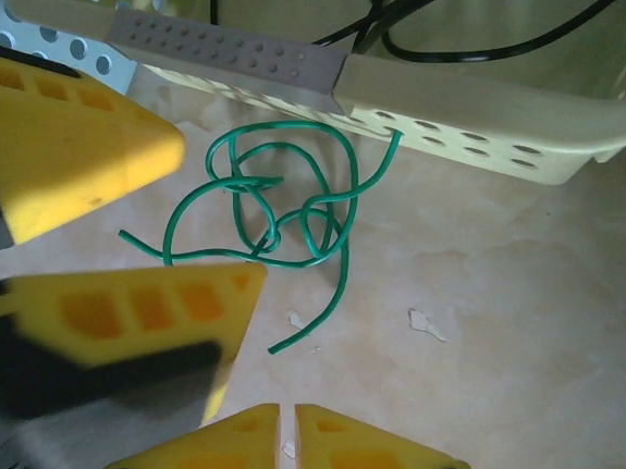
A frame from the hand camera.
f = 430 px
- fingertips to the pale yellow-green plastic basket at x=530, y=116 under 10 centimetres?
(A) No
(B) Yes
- (B) Yes
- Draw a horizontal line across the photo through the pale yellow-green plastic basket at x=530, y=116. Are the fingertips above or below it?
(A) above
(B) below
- (B) below
